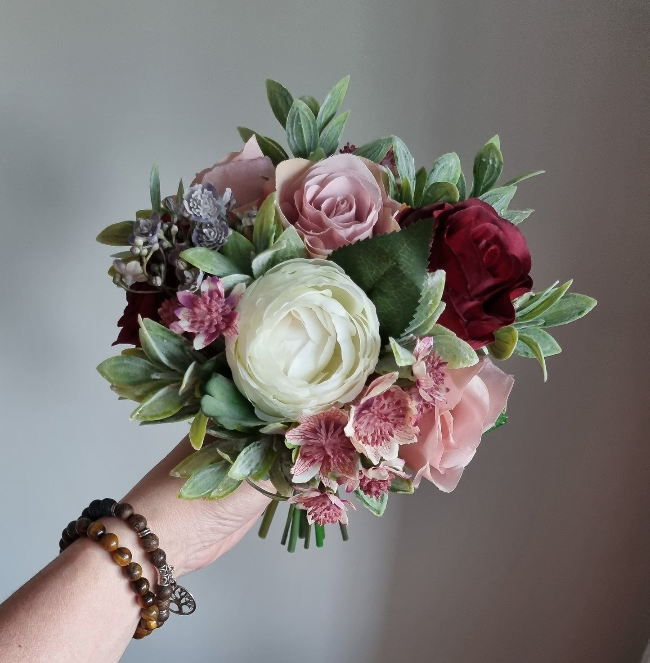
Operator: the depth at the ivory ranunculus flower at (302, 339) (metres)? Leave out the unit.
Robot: 0.306
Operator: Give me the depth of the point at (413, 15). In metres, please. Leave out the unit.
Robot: 0.466
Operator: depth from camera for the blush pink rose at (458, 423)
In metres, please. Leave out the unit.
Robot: 0.342
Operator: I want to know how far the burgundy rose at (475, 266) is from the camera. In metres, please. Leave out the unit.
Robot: 0.318
